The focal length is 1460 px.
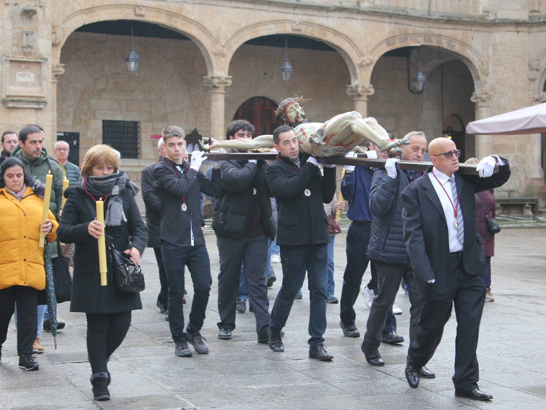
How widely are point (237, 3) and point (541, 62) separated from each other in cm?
994

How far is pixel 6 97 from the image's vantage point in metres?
28.9

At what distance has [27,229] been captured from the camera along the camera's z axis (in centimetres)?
1027

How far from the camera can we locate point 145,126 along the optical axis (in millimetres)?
39328

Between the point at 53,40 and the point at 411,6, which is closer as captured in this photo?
the point at 53,40

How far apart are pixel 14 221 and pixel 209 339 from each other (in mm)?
2393

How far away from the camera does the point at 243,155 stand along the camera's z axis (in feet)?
38.2

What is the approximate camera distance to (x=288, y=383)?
9343 millimetres

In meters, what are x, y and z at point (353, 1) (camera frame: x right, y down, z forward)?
(2.10, -5.33, 38.13)

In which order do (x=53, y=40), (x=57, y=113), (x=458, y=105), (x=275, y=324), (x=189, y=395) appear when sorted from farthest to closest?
(x=458, y=105), (x=57, y=113), (x=53, y=40), (x=275, y=324), (x=189, y=395)

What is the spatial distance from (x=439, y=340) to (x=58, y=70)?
75.8 feet

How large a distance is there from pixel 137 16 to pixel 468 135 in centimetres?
1759

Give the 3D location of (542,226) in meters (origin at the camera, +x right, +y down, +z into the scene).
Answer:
(6.57, 0.53, 35.56)

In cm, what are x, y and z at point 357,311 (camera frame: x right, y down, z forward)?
(83, 105, 1441)

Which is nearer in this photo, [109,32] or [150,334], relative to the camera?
[150,334]

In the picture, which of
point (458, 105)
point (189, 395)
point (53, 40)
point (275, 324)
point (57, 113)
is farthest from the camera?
point (458, 105)

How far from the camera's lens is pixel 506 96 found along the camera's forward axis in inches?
1610

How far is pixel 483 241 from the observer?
50.5 ft

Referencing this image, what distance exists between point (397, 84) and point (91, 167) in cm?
3733

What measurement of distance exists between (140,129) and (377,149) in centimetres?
2792

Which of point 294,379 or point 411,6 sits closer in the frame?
point 294,379

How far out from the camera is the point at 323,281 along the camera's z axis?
10.9 meters

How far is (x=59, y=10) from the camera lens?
31942mm
